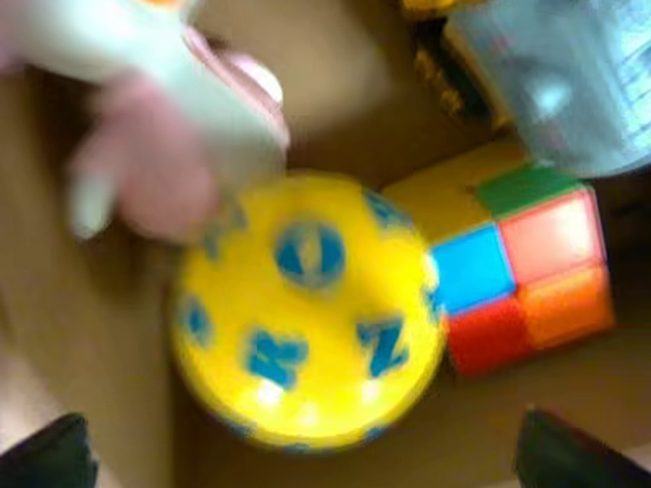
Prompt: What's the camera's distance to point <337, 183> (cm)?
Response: About 14.5 centimeters.

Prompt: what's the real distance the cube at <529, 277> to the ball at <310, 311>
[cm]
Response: About 6.4 centimeters.

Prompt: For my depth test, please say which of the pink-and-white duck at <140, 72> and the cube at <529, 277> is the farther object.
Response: The cube.

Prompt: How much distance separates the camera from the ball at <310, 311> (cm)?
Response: About 13.6 centimeters.

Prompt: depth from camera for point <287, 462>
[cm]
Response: About 16.8 centimeters.

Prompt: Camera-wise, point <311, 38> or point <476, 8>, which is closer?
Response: Point <476, 8>.

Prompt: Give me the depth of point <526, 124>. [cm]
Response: About 12.5 centimeters.

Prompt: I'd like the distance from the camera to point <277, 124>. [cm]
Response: About 14.7 centimeters.

